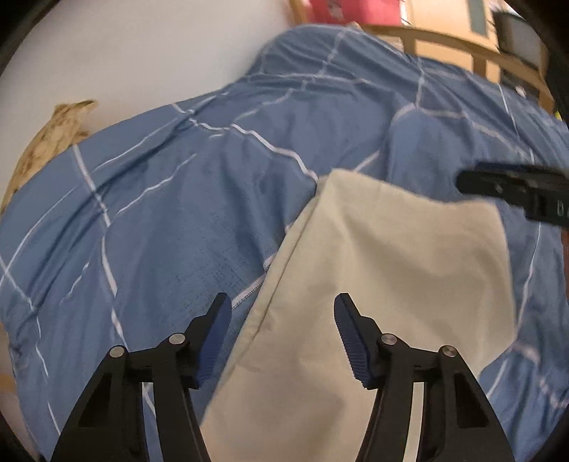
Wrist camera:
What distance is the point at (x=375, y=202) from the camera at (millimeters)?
209
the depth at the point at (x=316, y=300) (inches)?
7
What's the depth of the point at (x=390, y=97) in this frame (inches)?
13
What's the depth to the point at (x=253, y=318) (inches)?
7
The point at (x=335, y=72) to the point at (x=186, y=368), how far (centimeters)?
66
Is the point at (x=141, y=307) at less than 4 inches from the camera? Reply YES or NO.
NO
